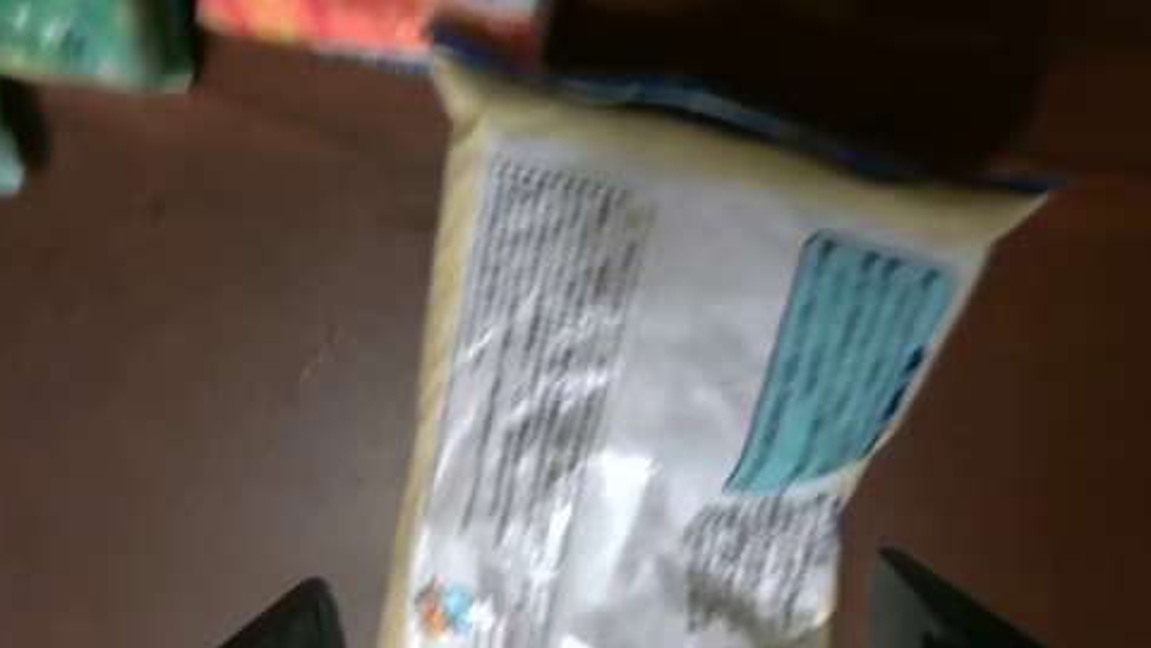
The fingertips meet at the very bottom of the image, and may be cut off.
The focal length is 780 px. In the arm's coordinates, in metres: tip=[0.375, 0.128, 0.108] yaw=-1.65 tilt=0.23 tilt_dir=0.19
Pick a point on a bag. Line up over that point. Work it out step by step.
Bag: at (658, 402)
Where the gripper would land: (603, 439)
Gap right in the image ≈ 0.011 m
Gap up in the image ≈ 0.009 m
Image right, in the arm's axes = (cos(yaw), sin(yaw)) = (cos(-1.65), sin(-1.65)) = (-0.079, -0.997)
Image up, in the arm's axes = (-sin(yaw), cos(yaw)) = (0.997, -0.079)
Move = gap right * image right + gap up * image up = 0.011 * (-0.079, -0.997) + 0.009 * (0.997, -0.079) = (0.008, -0.012) m
Target = tip + move = (0.375, 0.128) + (0.008, -0.012) = (0.383, 0.116) m
Length of the move = sqrt(0.008^2 + (-0.012)^2) = 0.014 m
Lined up to begin with (within 0.02 m)? 0.014 < 0.02, so yes
